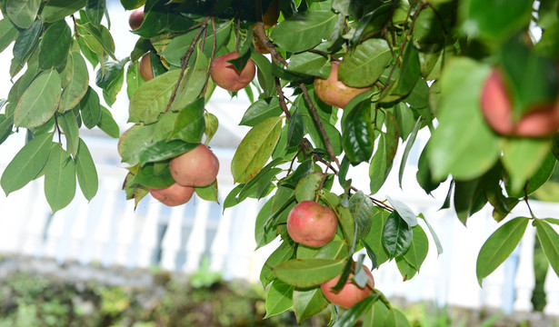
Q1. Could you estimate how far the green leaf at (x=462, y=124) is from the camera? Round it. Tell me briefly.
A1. Relative to the camera, the green leaf at (x=462, y=124) sits at a depth of 2 ft.

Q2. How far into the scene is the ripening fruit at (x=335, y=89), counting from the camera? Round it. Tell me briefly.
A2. The ripening fruit at (x=335, y=89) sits 4 ft from the camera.

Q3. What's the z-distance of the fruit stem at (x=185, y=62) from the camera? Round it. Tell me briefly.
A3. The z-distance from the camera to the fruit stem at (x=185, y=62) is 4 ft.

